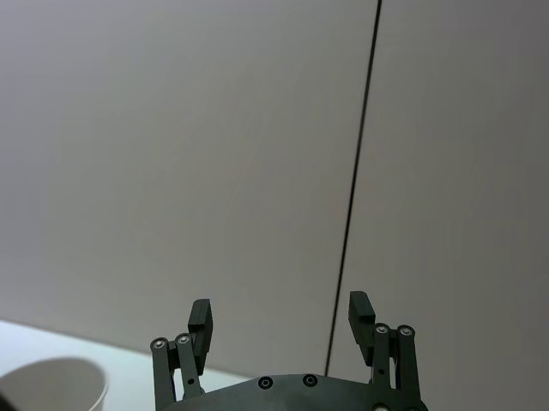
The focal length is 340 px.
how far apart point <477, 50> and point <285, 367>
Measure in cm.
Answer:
41.5 centimetres.
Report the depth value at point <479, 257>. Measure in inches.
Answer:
13.9 inches.
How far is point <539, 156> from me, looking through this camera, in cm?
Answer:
31.6 centimetres.
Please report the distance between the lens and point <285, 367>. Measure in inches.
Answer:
17.3 inches.
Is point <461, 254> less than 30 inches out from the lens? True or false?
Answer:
True.
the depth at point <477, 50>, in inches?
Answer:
12.2 inches.
